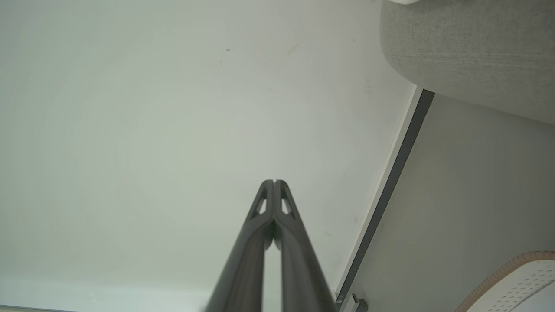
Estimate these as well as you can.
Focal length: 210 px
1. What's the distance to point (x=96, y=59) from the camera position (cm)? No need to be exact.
50 cm.
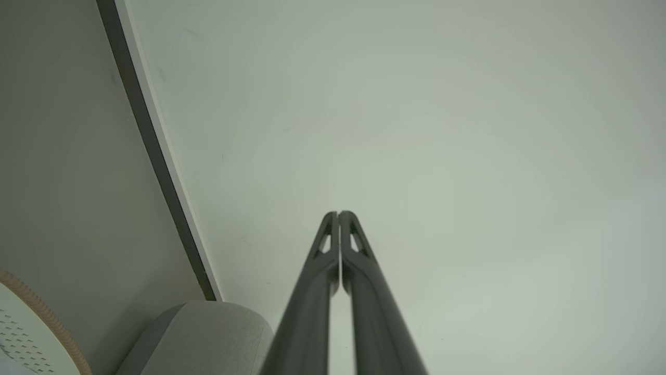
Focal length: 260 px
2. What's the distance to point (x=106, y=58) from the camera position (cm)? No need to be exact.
52 cm.
